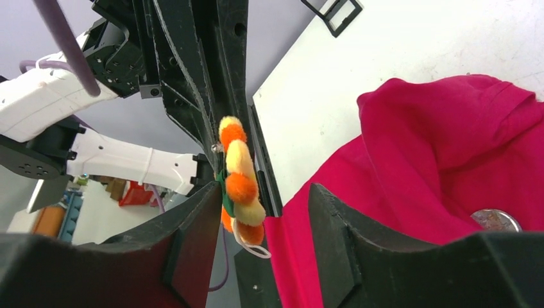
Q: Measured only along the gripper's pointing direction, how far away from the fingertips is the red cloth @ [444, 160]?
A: 8.9 cm.
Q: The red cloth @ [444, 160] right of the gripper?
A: Yep.
